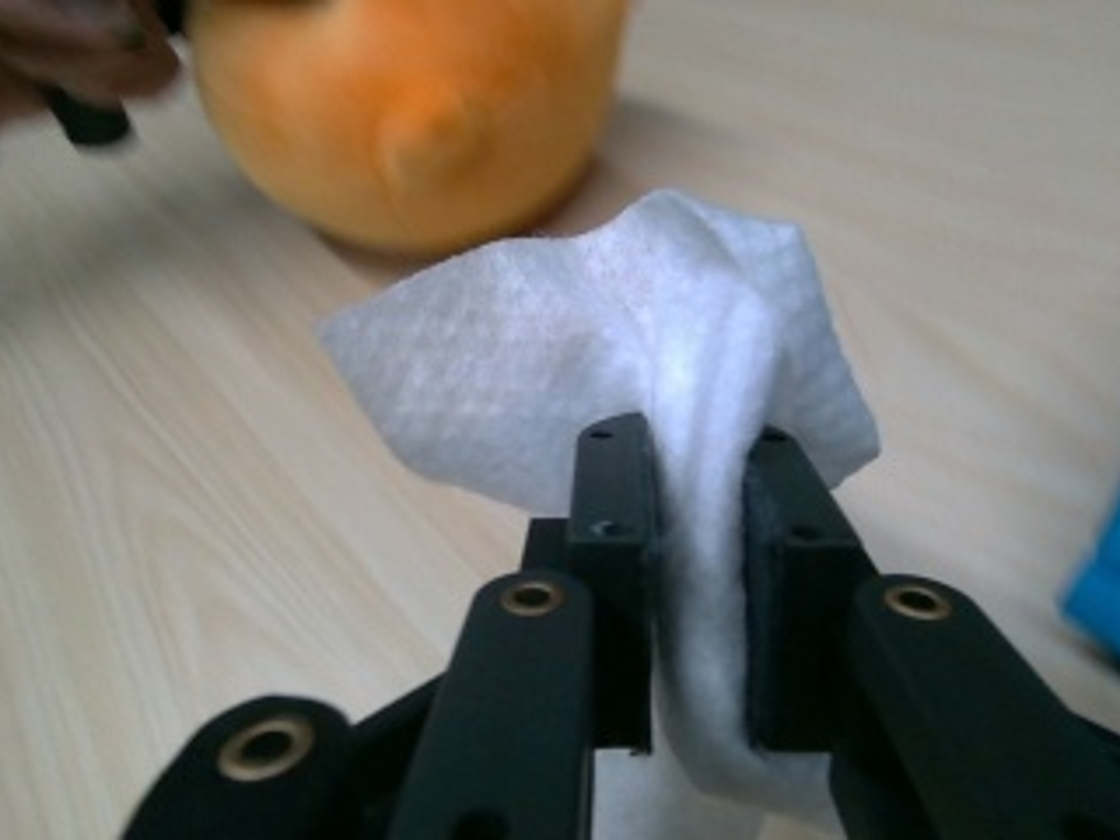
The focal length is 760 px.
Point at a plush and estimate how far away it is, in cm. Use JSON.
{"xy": [407, 113], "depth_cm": 21.1}
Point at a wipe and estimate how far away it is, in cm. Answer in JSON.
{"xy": [652, 316], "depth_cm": 10.6}
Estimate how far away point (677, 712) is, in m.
0.081
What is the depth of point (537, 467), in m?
0.116
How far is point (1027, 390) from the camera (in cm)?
18.6
